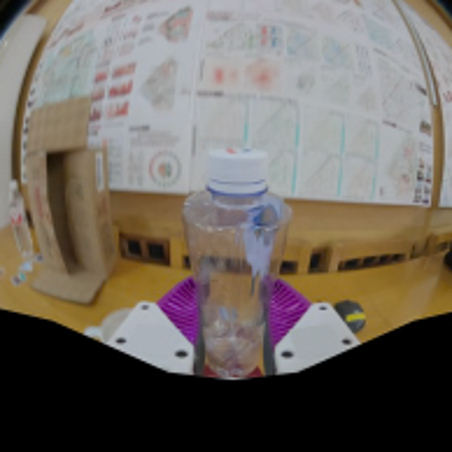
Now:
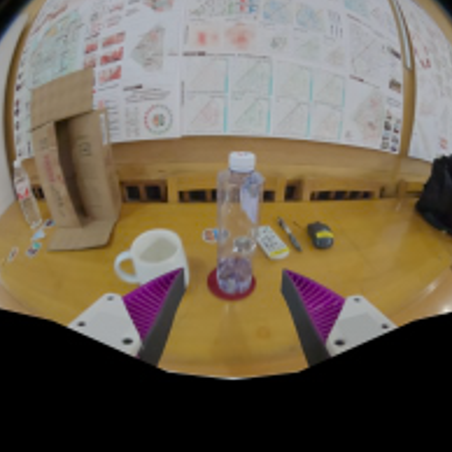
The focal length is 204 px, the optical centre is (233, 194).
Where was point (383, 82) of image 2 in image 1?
[414, 125]
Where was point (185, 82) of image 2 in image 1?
[197, 127]
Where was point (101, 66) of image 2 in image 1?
[108, 99]
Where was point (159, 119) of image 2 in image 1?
[166, 169]
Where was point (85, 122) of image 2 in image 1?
[78, 160]
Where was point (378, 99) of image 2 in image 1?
[411, 145]
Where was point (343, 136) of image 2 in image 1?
[377, 193]
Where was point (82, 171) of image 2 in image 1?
[73, 214]
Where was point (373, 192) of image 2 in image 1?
[405, 253]
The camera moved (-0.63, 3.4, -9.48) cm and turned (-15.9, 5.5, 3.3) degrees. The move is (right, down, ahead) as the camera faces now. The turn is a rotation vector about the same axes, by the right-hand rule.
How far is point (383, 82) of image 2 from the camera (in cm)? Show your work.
In image 1: (414, 125)
Lens distortion: too large to triangulate
Depth by eye ≈ 48.8 cm
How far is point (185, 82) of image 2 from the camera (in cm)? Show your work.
In image 1: (197, 127)
Lens distortion: too large to triangulate
Depth by eye ≈ 47.9 cm
